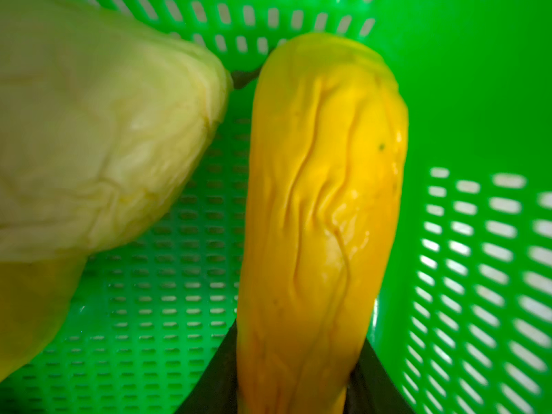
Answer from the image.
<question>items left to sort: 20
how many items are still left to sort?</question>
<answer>20 items</answer>
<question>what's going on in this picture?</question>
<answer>a gripper is at a long wrinkled yellow-orange vegetable in a green plastic basket, with a pale green cabbage-like item and another yellow item to the left.</answer>
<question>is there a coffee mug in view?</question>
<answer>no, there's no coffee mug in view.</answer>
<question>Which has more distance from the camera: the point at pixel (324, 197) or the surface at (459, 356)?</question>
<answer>The surface at (459, 356).</answer>
